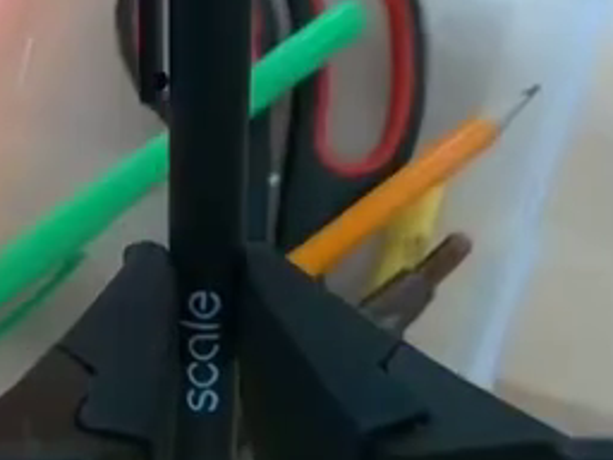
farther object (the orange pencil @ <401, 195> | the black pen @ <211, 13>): The orange pencil.
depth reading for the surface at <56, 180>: 20 cm.
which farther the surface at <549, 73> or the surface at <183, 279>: The surface at <549, 73>.
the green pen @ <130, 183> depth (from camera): 18 cm.
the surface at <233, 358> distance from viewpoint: 10 cm.
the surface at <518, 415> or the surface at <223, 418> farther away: The surface at <223, 418>.
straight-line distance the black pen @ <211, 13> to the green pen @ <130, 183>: 10 cm.
